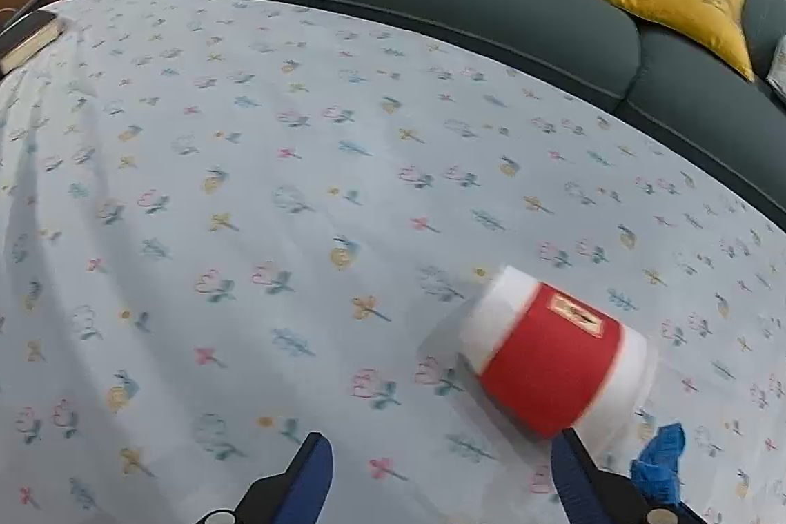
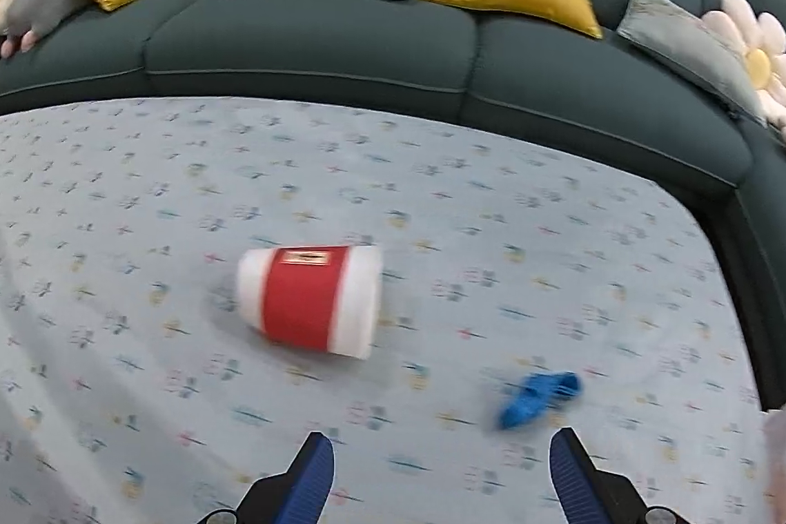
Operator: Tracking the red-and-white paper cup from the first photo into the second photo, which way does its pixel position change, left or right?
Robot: left
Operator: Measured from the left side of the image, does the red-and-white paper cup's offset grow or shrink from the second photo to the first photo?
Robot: grow
